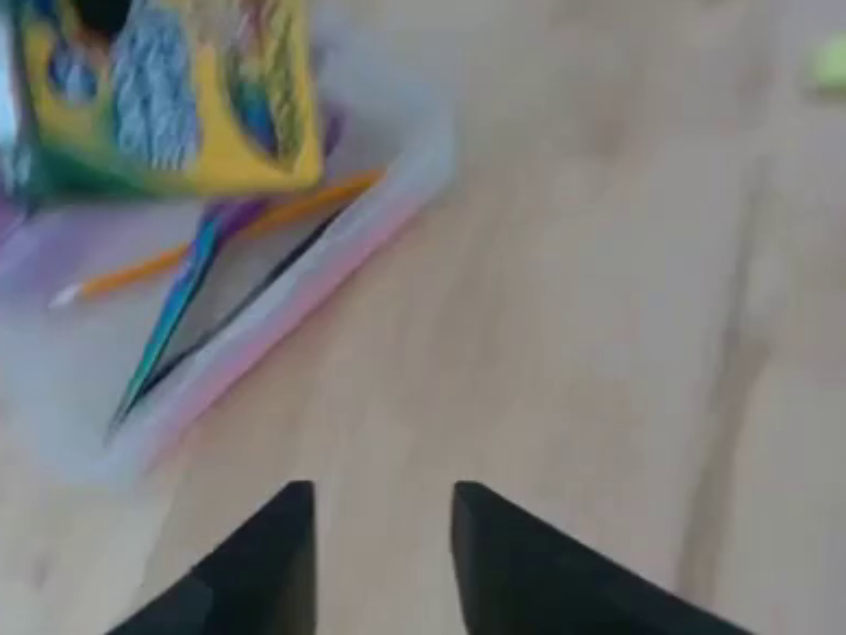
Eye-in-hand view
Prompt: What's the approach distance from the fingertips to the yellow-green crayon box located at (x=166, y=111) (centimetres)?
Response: about 13.9 centimeters

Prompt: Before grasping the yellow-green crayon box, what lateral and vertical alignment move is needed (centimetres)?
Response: 6.0 centimeters to the left, 6.3 centimeters up

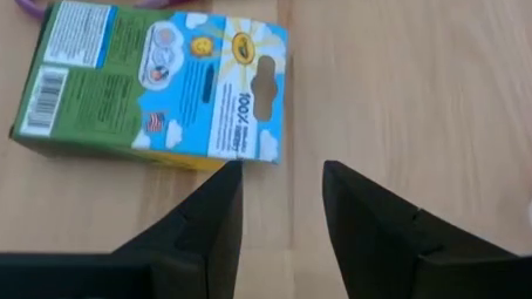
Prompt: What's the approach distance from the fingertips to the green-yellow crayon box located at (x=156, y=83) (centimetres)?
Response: about 6.8 centimeters

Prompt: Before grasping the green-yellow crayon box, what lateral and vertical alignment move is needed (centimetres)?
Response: 5.0 centimeters to the left, 0.7 centimeters up

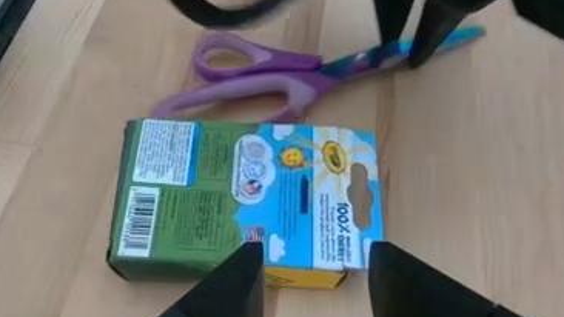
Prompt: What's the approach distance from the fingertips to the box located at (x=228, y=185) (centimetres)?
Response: about 11.0 centimeters

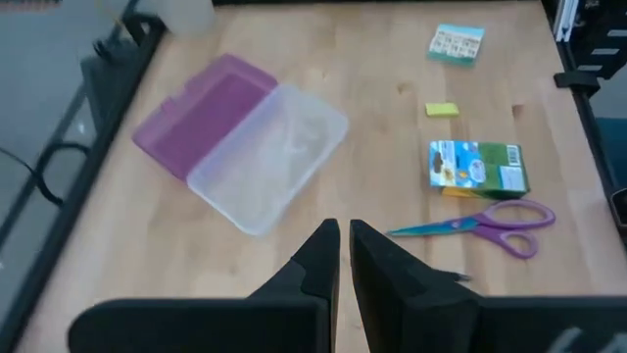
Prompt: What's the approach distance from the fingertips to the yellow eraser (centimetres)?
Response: about 39.7 centimeters

